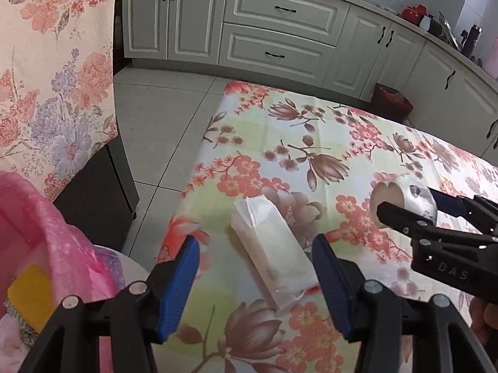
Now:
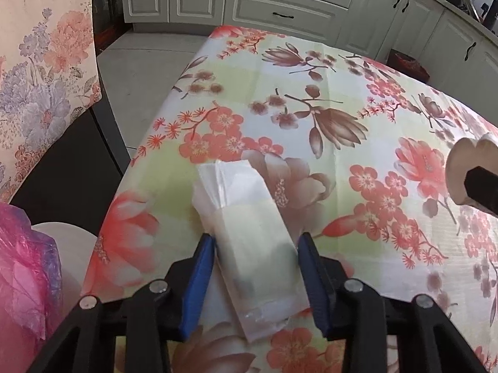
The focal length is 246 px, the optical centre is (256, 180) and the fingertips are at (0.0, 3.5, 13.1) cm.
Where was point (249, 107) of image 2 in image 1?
[263, 155]
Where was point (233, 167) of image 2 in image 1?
[257, 200]
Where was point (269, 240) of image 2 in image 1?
[285, 245]
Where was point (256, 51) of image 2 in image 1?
[263, 107]
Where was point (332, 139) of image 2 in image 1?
[323, 177]
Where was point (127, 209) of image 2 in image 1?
[185, 227]
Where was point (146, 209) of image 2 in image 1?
[199, 228]
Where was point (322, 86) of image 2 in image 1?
[315, 136]
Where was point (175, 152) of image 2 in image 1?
[215, 188]
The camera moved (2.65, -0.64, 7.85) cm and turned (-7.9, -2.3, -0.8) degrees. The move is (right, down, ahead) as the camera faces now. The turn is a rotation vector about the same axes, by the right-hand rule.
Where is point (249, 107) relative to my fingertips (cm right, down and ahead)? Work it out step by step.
Match in image 1: (263, 155)
Lens distortion: small
Without the rotation = (263, 155) rotated by (7.9, 2.3, 0.8) degrees = (274, 120)
Shift in x = 274 − 249 = 25 px
Pixels from centre = 274 − 256 = 18 px
Depth = (focal length × move right − pixels from centre × move ahead) / shift = (246 × 2.65 − 18 × 7.85) / 25 = (651.9 − 141.3) / 25 = 510.6 / 25 = 20.4 cm
Right of the camera = (x − centre x) × depth / focal length = (249 − 256) × 20.4 / 246 = -0.6 cm
Down from the camera = (y − centre y) × depth / focal length = (107 − 180) × 20.4 / 246 = -6.1 cm
Offset = (right, down, depth) − fingertips = (-0.6, -6.1, 20.4) − (0.0, 3.5, 13.1) = (-0.6, -9.6, 7.3) cm
Between the fingers? no
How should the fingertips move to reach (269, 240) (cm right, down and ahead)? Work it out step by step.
Match in image 1: (285, 245)
Lens distortion: small
Without the rotation = (285, 245) rotated by (7.9, 2.3, 0.8) degrees = (294, 210)
Shift in y = 210 − 240 = -30 px
Pixels from centre = 210 − 180 = 30 px
Depth = (focal length × move down − pixels from centre × move ahead) / shift = (246 × (-0.64) − 30 × 7.85) / (-30) = (-157.44 − 235.5) / (-30) = -392.94 / (-30) = 13.1 cm
Right of the camera = (x − centre x) × depth / focal length = (269 − 256) × 13.1 / 246 = 0.7 cm
Down from the camera = (y − centre y) × depth / focal length = (240 − 180) × 13.1 / 246 = 3.2 cm
Offset = (right, down, depth) − fingertips = (0.7, 3.2, 13.1) − (0.0, 3.5, 13.1) = (0.7, -0.3, 0.0) cm
Between the fingers? yes
